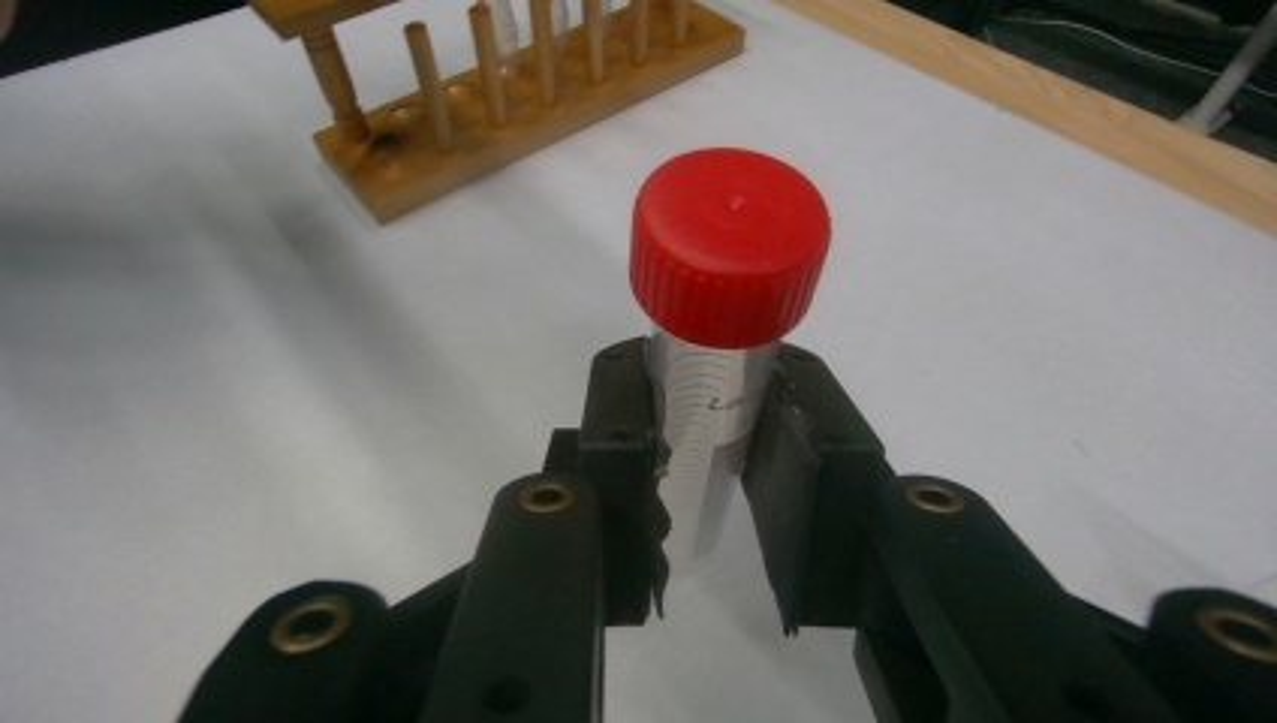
Operator: Find the true width of the red cap at (730,248).
Robot: 1.9cm
Operator: What's the range from the camera to the red cap at (730,248)?
Robot: 6.5cm
